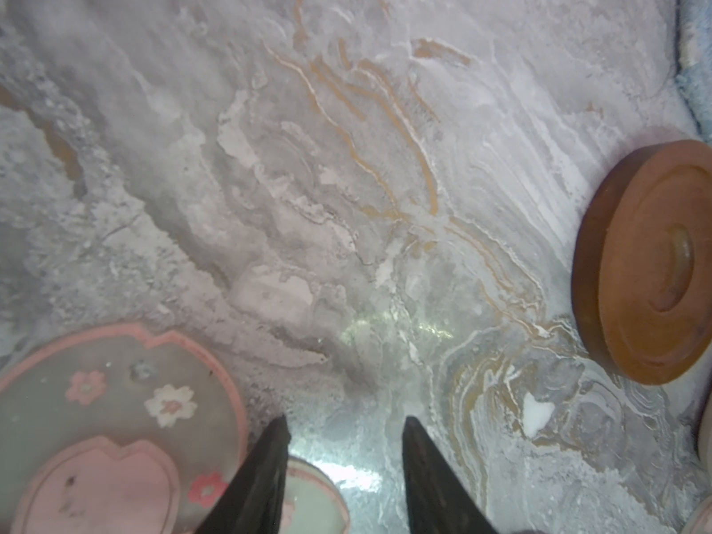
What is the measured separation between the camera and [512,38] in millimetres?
112

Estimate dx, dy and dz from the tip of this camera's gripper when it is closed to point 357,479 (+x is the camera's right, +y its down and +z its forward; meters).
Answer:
(0.005, 0.023, 0.016)

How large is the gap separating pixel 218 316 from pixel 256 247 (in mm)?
22

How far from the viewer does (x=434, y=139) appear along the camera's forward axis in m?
0.106

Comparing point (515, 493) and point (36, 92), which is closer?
point (36, 92)

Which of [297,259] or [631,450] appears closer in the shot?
[297,259]

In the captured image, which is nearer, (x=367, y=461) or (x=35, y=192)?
(x=35, y=192)

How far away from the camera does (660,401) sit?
178 millimetres

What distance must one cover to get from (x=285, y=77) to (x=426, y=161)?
5.2 centimetres

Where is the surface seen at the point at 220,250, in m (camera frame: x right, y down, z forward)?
(-0.039, -0.004, 0.085)

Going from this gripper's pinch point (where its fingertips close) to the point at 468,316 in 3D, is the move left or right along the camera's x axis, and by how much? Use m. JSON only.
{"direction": "right", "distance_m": 0.048}

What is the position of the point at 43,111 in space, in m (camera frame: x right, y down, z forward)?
(-0.074, -0.034, 0.068)

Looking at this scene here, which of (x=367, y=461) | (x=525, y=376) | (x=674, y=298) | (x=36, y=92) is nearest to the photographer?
(x=36, y=92)

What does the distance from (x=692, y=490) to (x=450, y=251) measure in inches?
9.68

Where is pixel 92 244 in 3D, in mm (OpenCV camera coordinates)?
(-67, -5, 74)

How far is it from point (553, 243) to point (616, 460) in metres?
0.127

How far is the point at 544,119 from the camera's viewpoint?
0.123 metres

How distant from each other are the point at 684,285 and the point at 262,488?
21.1 cm

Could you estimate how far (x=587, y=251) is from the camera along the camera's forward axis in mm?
133

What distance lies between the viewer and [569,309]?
0.142m

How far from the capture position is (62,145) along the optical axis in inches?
2.74

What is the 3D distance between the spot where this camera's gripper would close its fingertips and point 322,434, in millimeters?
12

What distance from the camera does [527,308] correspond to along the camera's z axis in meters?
0.132

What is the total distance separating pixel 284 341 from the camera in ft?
0.312

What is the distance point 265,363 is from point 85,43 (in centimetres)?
9.0

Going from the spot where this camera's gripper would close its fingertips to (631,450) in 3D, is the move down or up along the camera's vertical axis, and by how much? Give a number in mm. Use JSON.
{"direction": "down", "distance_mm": 46}

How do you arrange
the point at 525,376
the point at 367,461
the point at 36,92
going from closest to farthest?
1. the point at 36,92
2. the point at 367,461
3. the point at 525,376
